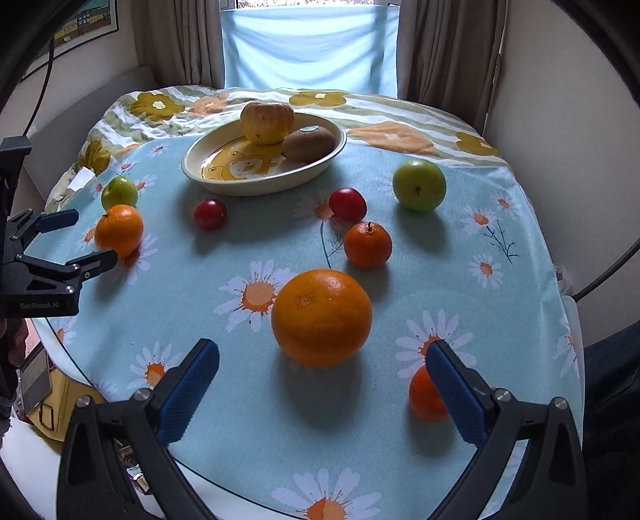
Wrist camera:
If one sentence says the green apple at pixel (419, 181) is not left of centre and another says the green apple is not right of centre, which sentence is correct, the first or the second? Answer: The first
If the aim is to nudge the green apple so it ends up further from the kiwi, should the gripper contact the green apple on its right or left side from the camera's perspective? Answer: Left
